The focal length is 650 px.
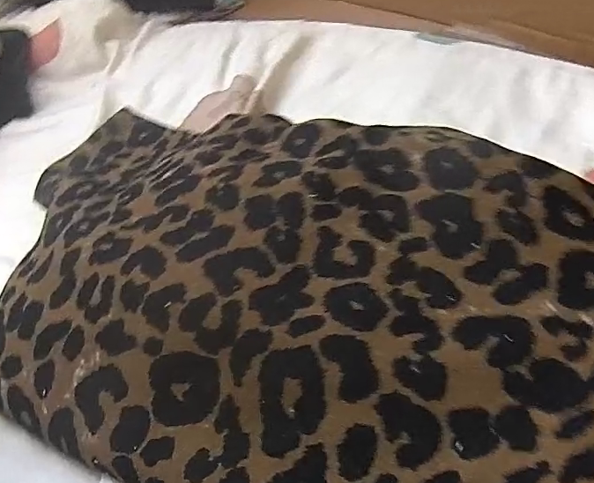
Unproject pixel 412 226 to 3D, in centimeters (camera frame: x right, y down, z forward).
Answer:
(4.5, -0.6, 25.6)

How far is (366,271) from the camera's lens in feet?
0.796

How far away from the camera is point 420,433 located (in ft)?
0.629

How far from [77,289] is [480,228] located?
0.581ft

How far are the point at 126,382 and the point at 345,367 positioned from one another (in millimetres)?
88

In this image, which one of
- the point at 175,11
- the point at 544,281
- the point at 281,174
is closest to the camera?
the point at 544,281

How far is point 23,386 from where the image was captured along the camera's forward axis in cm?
27.1

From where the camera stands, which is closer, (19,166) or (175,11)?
(19,166)

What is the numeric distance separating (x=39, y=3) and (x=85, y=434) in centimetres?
60.9

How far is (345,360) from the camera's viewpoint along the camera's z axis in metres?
0.215

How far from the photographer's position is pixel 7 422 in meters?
0.279

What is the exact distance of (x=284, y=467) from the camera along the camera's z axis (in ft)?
0.661

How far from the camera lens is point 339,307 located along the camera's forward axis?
0.761 feet

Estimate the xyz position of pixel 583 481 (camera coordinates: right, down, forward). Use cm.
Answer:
(8.0, 6.6, 16.1)

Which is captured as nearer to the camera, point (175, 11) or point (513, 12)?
point (513, 12)

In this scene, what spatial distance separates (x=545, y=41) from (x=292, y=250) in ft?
1.029

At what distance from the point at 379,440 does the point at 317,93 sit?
11.74 inches

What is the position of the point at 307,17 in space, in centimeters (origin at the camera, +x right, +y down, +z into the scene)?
(0.2, -23.1, 64.2)

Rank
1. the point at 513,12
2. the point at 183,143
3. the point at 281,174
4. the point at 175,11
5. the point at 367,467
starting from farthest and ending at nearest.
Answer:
the point at 175,11 > the point at 513,12 > the point at 183,143 > the point at 281,174 > the point at 367,467

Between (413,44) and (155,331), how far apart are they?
0.315 metres

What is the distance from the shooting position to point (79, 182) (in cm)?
37.7

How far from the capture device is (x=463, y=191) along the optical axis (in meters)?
0.261

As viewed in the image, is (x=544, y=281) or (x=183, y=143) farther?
(x=183, y=143)
